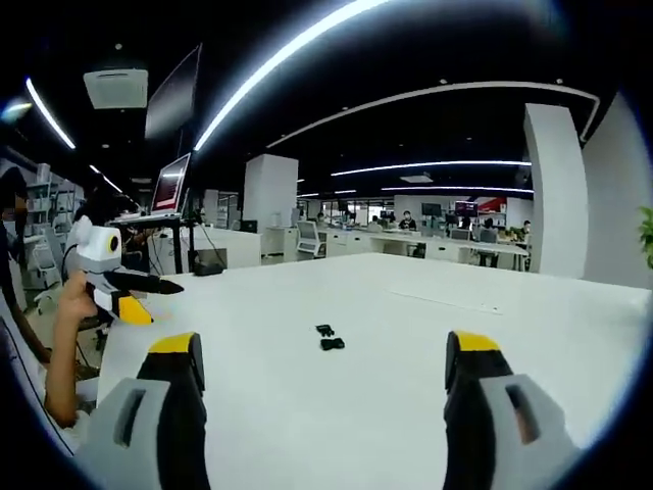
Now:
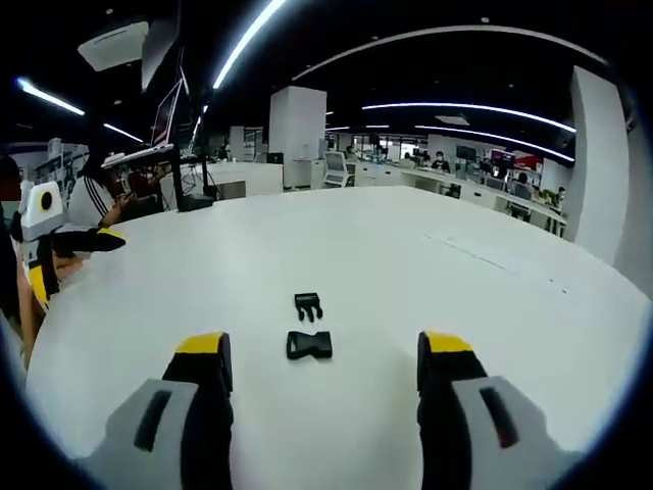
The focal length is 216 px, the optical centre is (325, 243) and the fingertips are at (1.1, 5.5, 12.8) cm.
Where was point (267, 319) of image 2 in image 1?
[296, 350]
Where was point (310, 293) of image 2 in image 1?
[324, 325]
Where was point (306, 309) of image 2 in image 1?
[325, 337]
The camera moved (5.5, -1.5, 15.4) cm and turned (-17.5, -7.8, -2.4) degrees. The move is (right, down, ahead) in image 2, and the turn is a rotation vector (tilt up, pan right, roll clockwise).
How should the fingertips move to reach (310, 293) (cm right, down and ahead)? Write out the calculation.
In image 1: (324, 325)
Lens distortion: small
Corrected for the turn = (324, 325) rotated by (17.5, 7.8, 2.4) degrees = (351, 256)
Disparity in x = 351 - 310 = 41 px
Pixels from centre = 351 - 325 = 26 px
Depth = (focal length * move right - pixels from centre * move ahead) / disparity = (216 * 5.5 - 26 * 15.4) / 41 = (1188 - 400.4) / 41 = 787.6 / 41 = 19.2 cm
Right of the camera = (x - centre x) * depth / focal length = (310 - 325) * 19.2 / 216 = -1.3 cm
Down from the camera = (y - centre y) * depth / focal length = (293 - 243) * 19.2 / 216 = 4.4 cm
Offset = (right, down, depth) - fingertips = (-1.3, 4.4, 19.2) - (1.1, 5.5, 12.8) = (-2.4, -1.1, 6.4) cm
Would the fingertips close on that exact spot? no
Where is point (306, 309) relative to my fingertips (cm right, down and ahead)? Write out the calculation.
In image 1: (325, 337)
Lens distortion: small
Corrected for the turn = (325, 337) rotated by (17.5, 7.8, 2.4) degrees = (351, 267)
Disparity in x = 351 - 306 = 45 px
Pixels from centre = 351 - 325 = 26 px
Depth = (focal length * move right - pixels from centre * move ahead) / disparity = (216 * 5.5 - 26 * 15.4) / 45 = (1188 - 400.4) / 45 = 787.6 / 45 = 17.5 cm
Right of the camera: about -1.6 cm
Down from the camera: about 5.6 cm
Offset = (right, down, depth) - fingertips = (-1.6, 5.6, 17.5) - (1.1, 5.5, 12.8) = (-2.7, 0.1, 4.7) cm
Would the fingertips close on that exact spot? no
